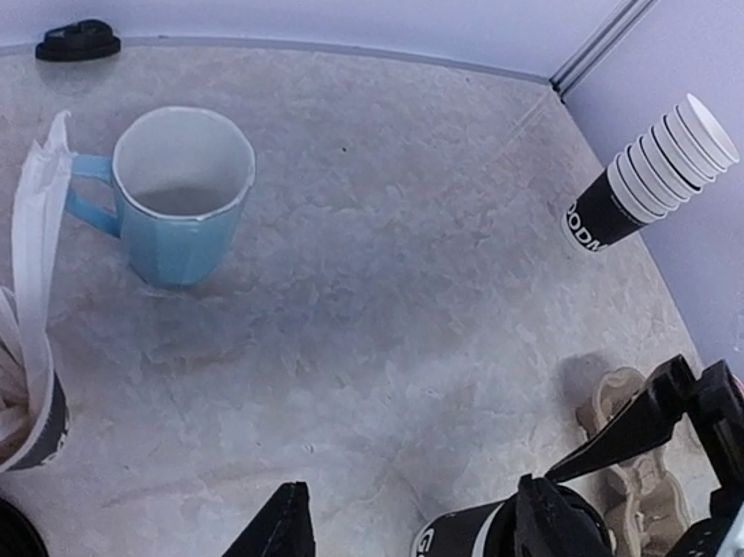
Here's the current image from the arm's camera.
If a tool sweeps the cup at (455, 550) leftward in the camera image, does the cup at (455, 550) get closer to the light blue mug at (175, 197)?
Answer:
yes
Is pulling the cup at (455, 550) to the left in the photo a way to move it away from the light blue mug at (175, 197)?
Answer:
no
